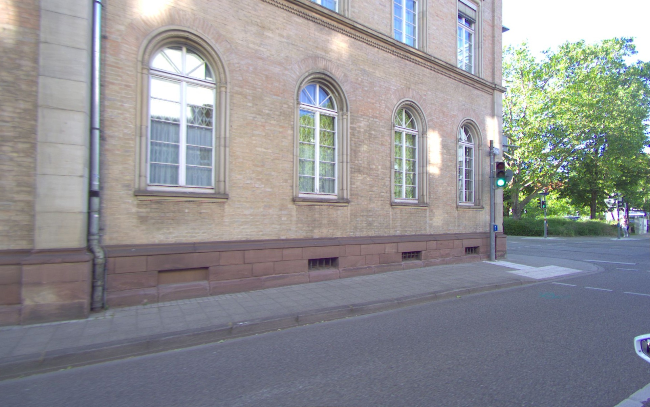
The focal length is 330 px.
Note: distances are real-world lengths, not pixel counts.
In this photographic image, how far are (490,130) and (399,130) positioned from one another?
14.9 ft

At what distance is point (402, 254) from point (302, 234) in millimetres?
3457

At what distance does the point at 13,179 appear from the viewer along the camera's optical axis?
450 cm

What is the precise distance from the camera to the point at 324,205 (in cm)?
774

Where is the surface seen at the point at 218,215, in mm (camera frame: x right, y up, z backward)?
(-2064, -171, -6291)

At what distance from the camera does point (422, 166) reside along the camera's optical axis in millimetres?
9818

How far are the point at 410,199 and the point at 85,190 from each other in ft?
25.2

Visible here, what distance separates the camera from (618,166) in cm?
3182

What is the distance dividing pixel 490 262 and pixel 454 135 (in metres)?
4.03

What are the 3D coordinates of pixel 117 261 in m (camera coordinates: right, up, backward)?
(-3.31, -0.83, -5.25)

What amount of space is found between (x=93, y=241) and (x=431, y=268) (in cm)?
750

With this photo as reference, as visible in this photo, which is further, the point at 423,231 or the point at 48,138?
the point at 423,231

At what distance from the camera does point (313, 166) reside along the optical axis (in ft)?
25.7

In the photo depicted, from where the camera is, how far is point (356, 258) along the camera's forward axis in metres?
8.12

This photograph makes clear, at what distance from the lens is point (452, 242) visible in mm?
10451

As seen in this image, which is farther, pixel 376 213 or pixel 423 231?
pixel 423 231

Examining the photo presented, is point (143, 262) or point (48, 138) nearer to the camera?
point (48, 138)

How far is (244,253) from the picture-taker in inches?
254

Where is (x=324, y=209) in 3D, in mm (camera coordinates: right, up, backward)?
(-69, -73, -7727)

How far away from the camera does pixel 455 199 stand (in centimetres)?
1071

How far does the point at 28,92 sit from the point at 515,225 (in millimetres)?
32126

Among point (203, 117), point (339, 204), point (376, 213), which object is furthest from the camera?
point (376, 213)

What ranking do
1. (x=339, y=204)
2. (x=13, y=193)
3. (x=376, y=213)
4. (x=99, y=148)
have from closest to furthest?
(x=13, y=193)
(x=99, y=148)
(x=339, y=204)
(x=376, y=213)
